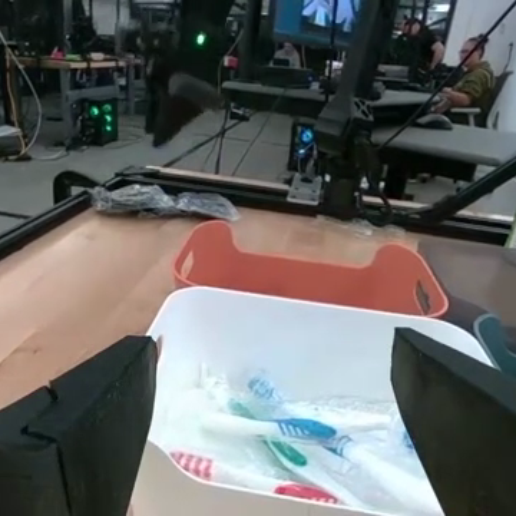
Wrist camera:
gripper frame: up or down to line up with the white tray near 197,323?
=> Down.
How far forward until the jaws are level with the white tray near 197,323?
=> 19.3 cm.
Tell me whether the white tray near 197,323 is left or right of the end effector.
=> Left.
